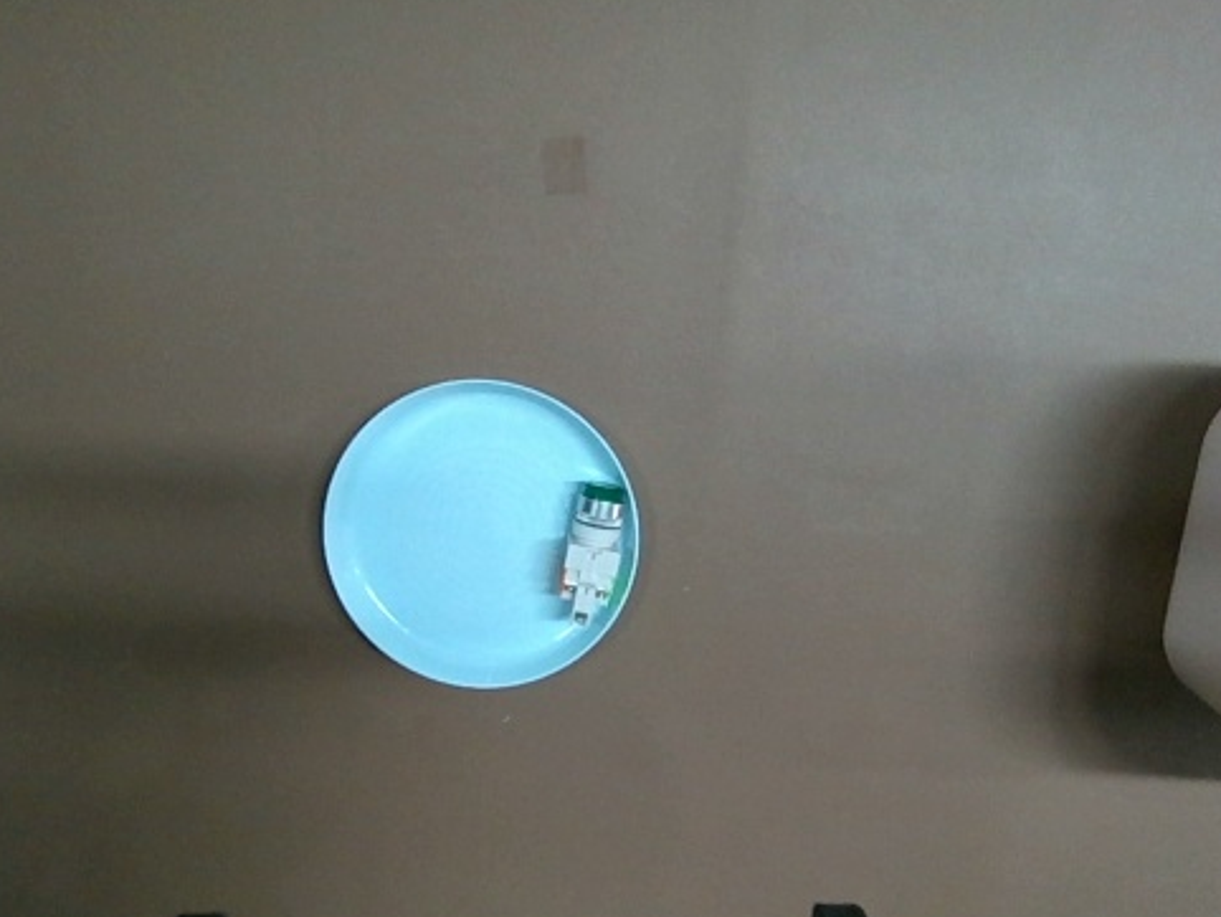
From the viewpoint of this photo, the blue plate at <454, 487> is 583 millimetres away.
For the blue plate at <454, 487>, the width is 186 millimetres.
